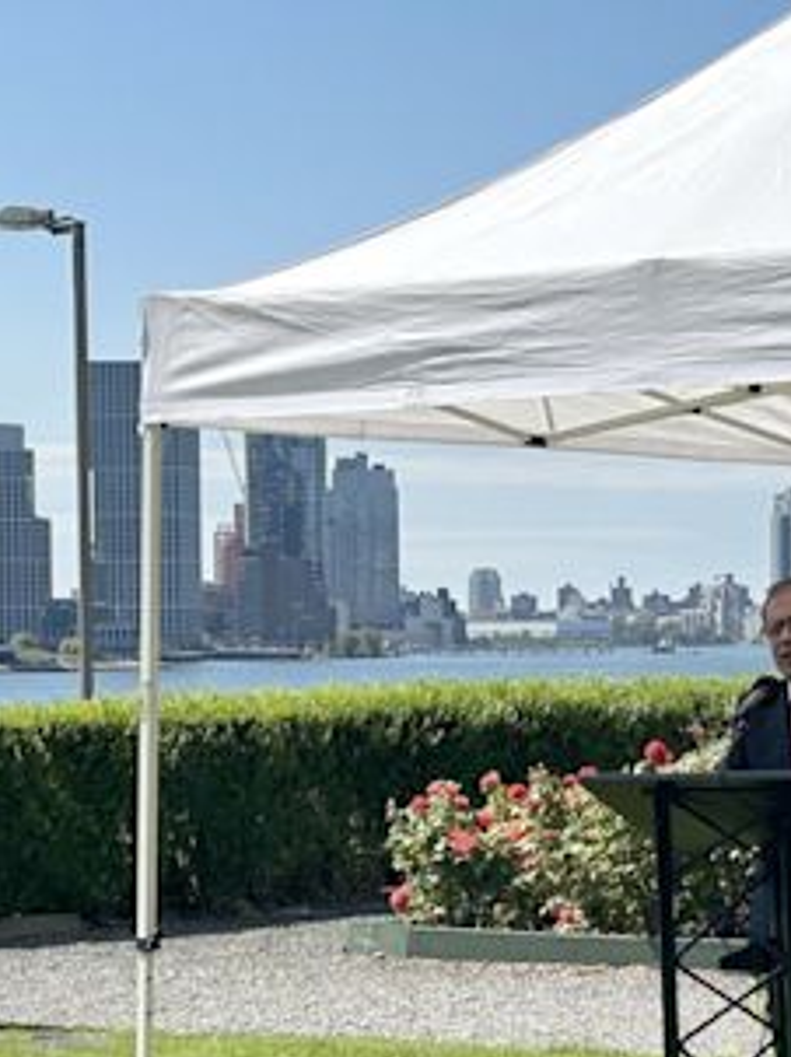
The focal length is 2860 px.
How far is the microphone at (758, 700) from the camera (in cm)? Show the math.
Opposite edges: (779, 679), (730, 732)
Physical size parallel to the image plane ≈ 18.4 cm
Size in pixels = √((779 − 730)² + (732 − 679)²) = 72 px
Depth = focal length × physical size ÷ size in pixels = 2860 × 18.4 ÷ 72 = 730.9 cm
